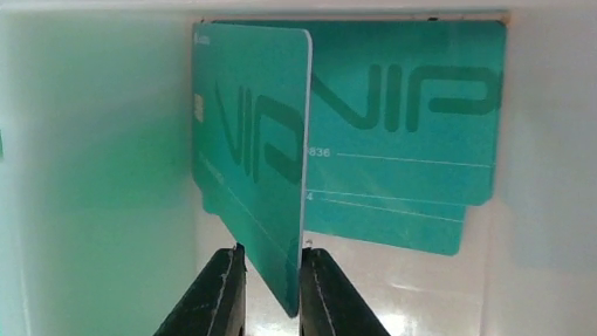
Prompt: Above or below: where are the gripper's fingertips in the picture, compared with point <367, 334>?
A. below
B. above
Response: B

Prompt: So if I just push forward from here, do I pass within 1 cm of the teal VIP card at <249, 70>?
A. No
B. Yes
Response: A

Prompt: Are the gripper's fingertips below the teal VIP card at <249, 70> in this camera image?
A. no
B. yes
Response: B

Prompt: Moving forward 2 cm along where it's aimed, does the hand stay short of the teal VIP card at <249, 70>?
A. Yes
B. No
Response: A

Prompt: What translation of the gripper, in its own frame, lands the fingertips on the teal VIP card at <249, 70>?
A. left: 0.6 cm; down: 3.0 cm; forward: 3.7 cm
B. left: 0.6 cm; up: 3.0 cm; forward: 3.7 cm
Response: B

